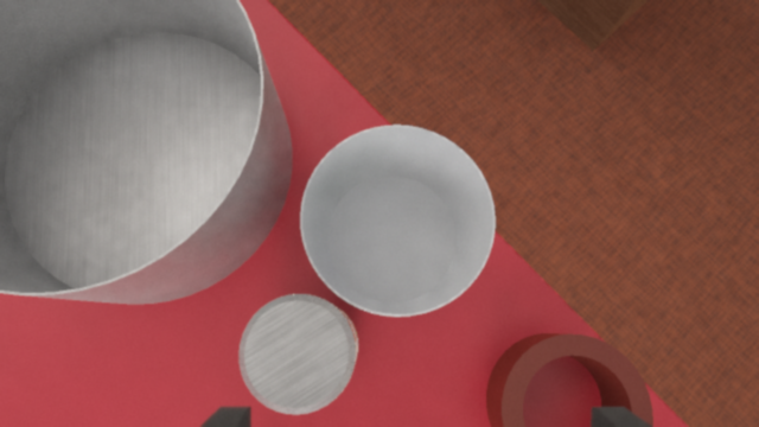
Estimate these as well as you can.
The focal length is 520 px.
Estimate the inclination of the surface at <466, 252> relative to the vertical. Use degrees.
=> 12
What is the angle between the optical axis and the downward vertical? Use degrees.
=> 12
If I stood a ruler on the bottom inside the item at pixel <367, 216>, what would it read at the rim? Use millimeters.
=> 82
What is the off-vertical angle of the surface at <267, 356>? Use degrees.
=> 90
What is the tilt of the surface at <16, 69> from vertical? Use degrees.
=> 0
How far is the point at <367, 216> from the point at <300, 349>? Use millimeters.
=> 158
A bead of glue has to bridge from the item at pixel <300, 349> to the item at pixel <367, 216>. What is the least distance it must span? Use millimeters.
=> 7
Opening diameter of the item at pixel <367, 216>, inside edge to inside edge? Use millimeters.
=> 126
